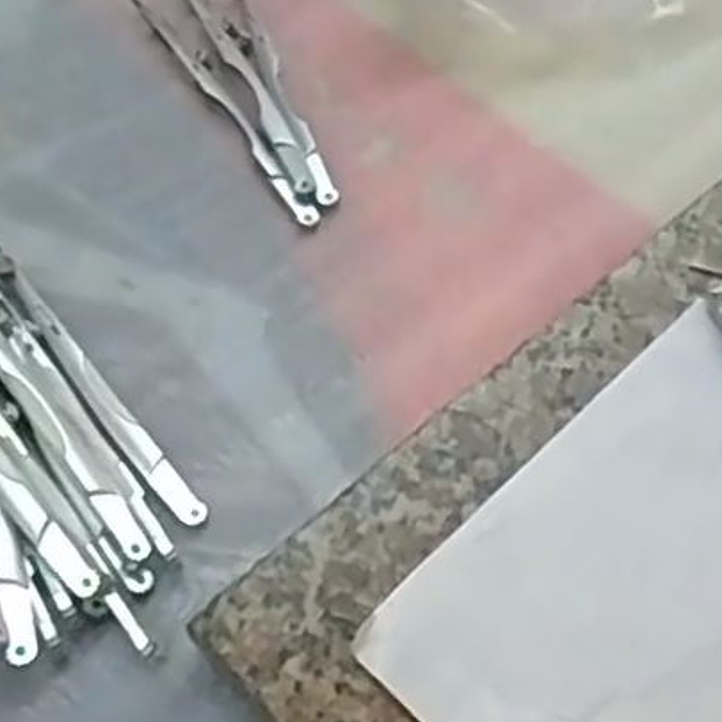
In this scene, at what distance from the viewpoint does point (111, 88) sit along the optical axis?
342 millimetres

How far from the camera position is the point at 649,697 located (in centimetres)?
20.9

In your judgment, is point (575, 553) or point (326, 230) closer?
point (575, 553)

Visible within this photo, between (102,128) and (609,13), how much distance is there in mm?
168

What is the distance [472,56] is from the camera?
34.8cm

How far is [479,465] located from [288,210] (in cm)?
11.2

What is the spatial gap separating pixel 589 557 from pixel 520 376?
0.050 meters

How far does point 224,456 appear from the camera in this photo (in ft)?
0.900

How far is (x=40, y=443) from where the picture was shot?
26.4 centimetres

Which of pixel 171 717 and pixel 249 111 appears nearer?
pixel 171 717

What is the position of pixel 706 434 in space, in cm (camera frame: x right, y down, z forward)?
(8.1, 1.7, 24.1)

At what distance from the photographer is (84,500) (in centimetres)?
25.5

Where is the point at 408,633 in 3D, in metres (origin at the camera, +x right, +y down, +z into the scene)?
(0.010, 0.057, 0.214)

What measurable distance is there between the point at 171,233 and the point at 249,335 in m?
0.043

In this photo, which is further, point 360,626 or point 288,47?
point 288,47

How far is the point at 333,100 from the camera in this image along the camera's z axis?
34.2cm

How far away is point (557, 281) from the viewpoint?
29.9 centimetres

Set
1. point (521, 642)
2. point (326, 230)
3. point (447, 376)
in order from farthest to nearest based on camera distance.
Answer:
point (326, 230)
point (447, 376)
point (521, 642)

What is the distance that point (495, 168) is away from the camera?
323 millimetres

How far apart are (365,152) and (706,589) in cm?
17.3

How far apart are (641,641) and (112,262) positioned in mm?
182

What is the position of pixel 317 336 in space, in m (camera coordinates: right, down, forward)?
(-0.012, -0.007, 0.293)

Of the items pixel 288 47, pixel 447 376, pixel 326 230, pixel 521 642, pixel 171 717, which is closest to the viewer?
pixel 521 642
